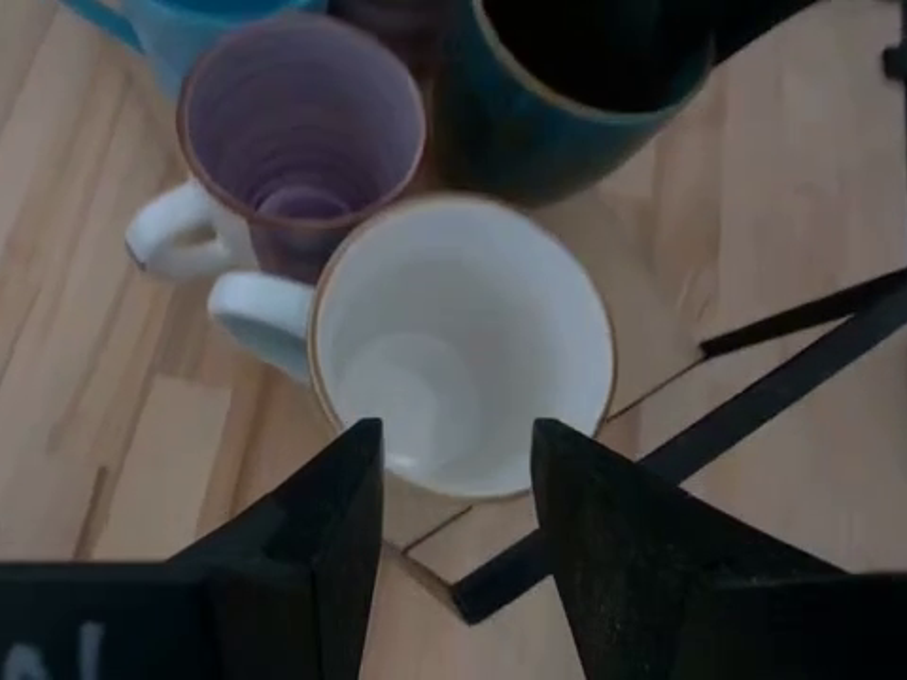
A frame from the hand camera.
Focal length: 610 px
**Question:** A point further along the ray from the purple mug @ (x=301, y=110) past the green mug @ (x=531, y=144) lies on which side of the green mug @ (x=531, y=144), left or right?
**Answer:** Right.

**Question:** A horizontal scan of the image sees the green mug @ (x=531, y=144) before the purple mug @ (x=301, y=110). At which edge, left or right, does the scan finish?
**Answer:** Left.

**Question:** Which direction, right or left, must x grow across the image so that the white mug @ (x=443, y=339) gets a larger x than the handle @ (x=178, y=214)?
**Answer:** Right.

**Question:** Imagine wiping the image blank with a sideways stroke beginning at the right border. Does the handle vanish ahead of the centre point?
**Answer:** No.

